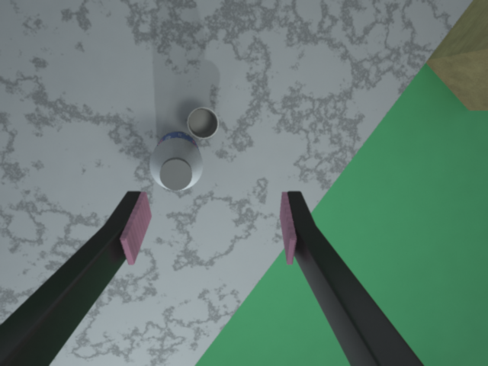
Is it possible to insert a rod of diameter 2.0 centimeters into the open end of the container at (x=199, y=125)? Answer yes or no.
yes
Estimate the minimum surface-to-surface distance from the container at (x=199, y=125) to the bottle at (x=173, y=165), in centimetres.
0.5
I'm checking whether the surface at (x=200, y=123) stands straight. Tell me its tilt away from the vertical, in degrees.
90
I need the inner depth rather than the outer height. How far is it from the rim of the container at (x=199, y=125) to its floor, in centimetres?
4.2
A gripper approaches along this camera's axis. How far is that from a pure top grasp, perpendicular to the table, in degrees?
18
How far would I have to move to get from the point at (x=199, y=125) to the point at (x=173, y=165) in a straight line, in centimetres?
15.9
